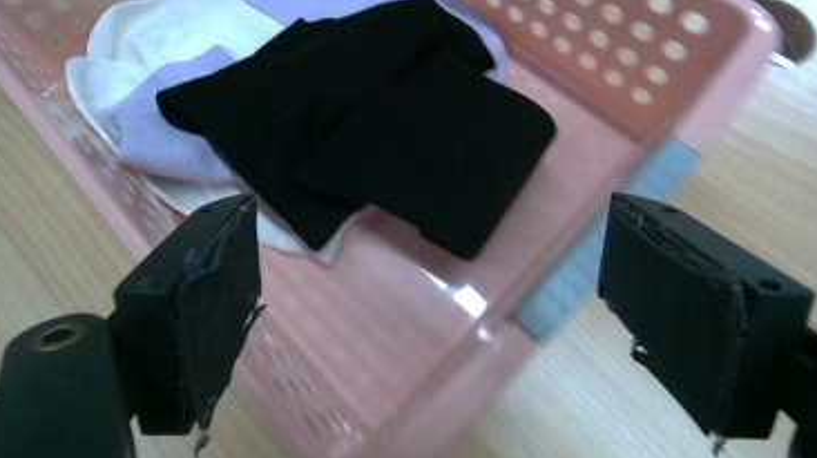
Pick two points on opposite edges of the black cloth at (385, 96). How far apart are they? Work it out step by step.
Actual size ≈ 12.5 cm
Opposite edges: (280, 216), (454, 18)
Size in pixels = √((454 - 280)² + (216 - 18)²) = 264 px
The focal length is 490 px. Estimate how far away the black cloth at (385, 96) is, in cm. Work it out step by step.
Distance from the camera = focal length · actual size / size in pixels = 490 · 12.5 / 264 = 23.2 cm
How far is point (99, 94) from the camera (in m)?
0.257
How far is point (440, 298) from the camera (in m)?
0.219
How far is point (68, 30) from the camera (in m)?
0.271
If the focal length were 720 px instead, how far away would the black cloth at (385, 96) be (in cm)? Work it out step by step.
Distance from the camera = focal length · actual size / size in pixels = 720 · 12.5 / 264 = 34.1 cm
